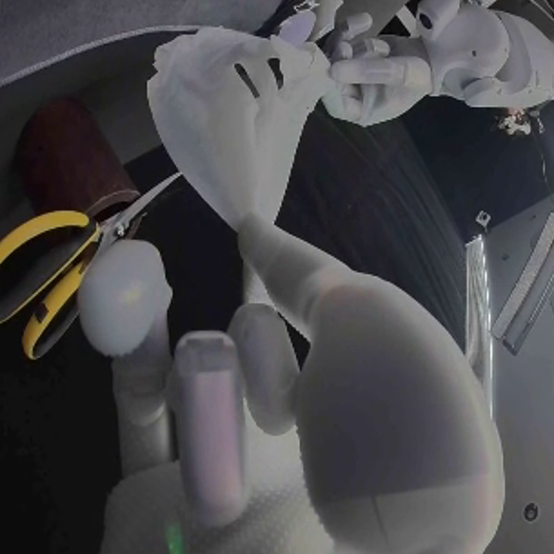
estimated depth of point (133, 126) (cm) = 26
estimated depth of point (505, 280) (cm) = 163
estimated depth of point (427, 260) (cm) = 159
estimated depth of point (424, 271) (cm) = 152
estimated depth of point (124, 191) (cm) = 17
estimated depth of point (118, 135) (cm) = 24
